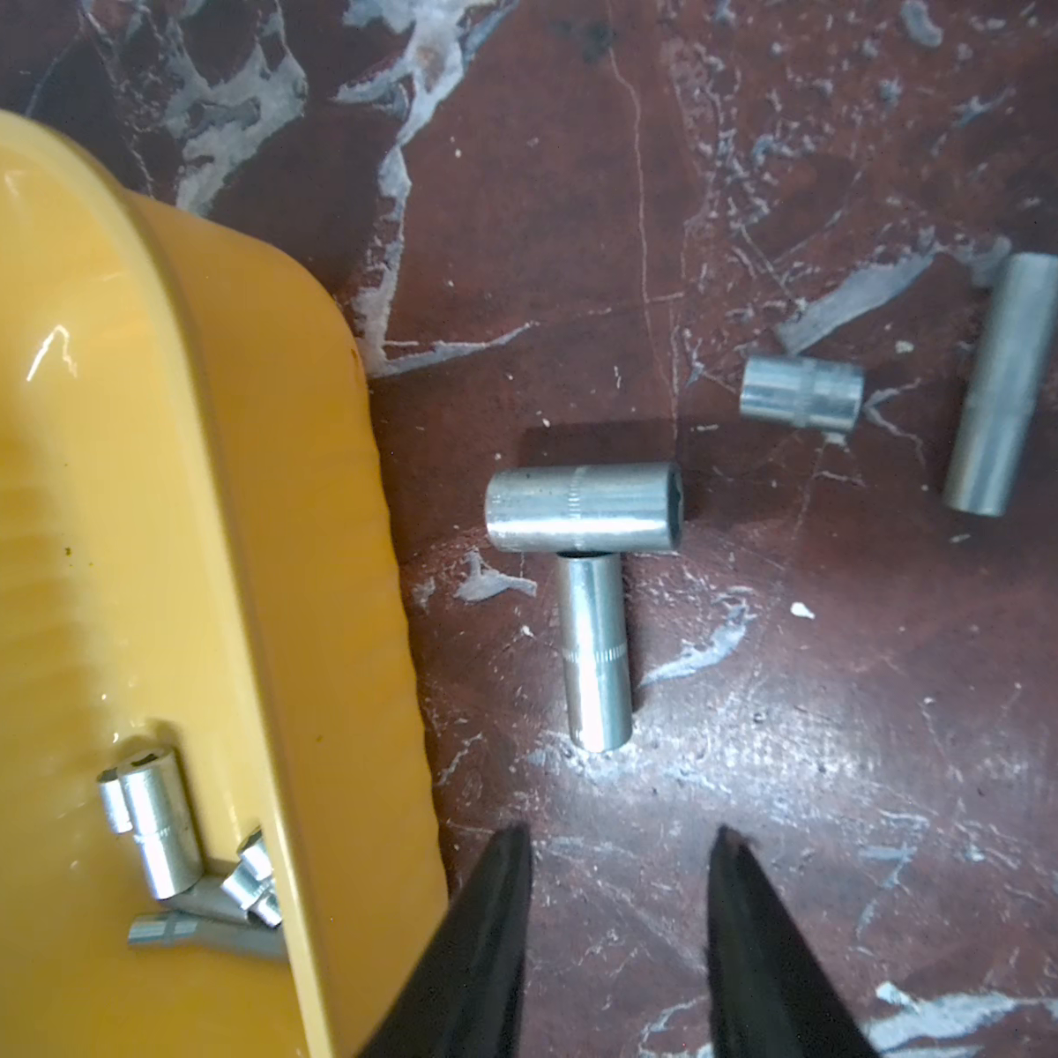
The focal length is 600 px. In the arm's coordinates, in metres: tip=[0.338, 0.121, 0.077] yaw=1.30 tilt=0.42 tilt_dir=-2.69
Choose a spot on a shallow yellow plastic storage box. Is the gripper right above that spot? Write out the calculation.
Shallow yellow plastic storage box: at (88, 560)
Going straight down, the gripper lands at: (687, 684)
Offset right in the picture ≈ -0.219 m
Offset up in the picture ≈ 0.016 m
Picture right, in the arm's axes = (cos(yaw), sin(yaw)) = (cos(1.30), sin(1.30)) = (0.267, 0.964)
Picture up, in the arm's axes = (-sin(yaw), cos(yaw)) = (-0.964, 0.267)
Move = offset right × picture right + offset up × picture up = -0.219 × (0.267, 0.964) + 0.016 × (-0.964, 0.267) = (-0.074, -0.207) m
New position = tip + move = (0.338, 0.121) + (-0.074, -0.207) = (0.264, -0.086) m
Length of the move = √((-0.074)² + (-0.207)²) = 0.220 m
Lined up (within 0.02 m)? 0.220 ≥ 0.02, so no
